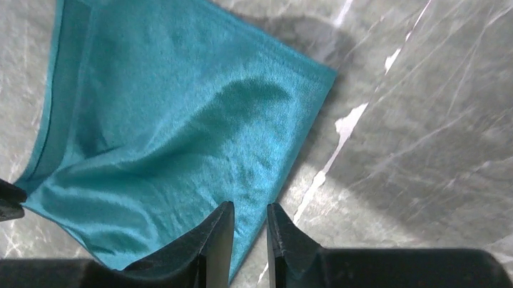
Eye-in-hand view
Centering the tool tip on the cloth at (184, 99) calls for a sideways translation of 5 centimeters left.
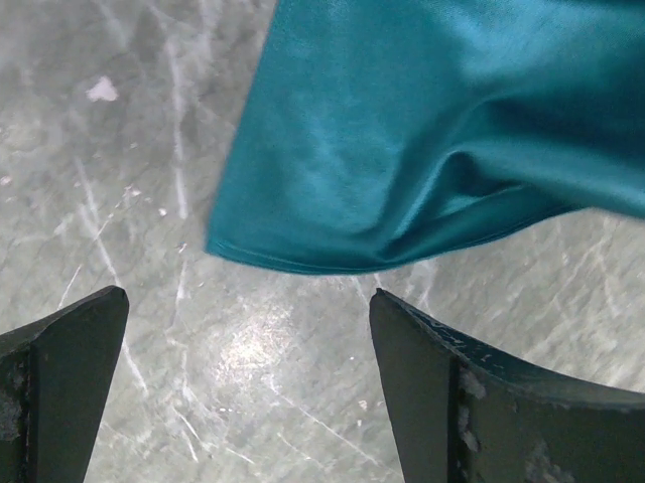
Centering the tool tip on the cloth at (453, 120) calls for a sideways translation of 10 centimeters right.
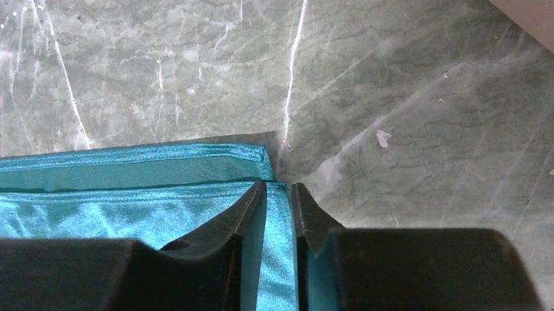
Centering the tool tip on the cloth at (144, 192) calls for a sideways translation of 8 centimeters left.
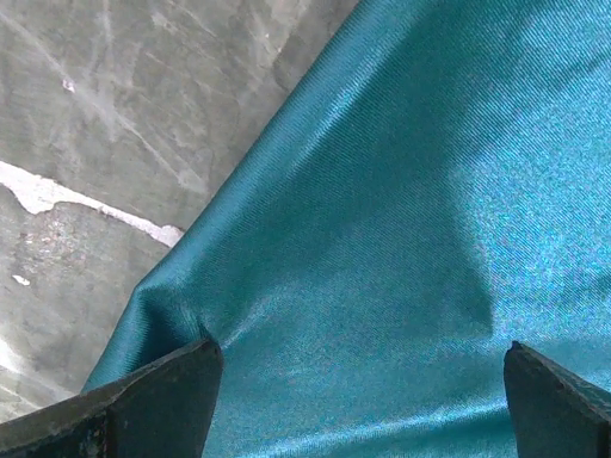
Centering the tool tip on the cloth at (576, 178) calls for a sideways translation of 6 centimeters right.
